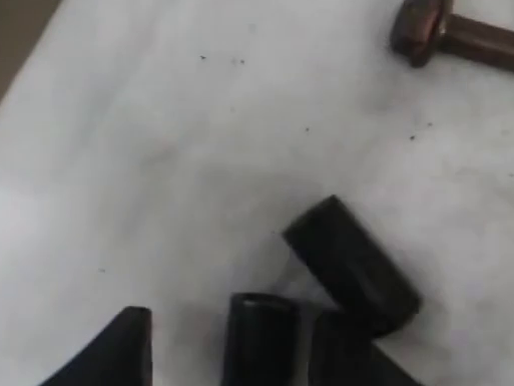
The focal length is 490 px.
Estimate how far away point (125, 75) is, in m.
0.14
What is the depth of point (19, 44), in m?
0.14
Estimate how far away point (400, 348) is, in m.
0.13
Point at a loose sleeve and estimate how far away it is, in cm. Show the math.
Pixel: (254, 379)
Endpoints: (222, 368), (293, 376)
Span in pixels = sqrt((293 - 222)**2 + (376 - 368)**2) = 71 px
True span ~ 1.7 cm
Depth = focal length * true span / span in pixels = 490 * 1.7 / 71 = 11.7 cm
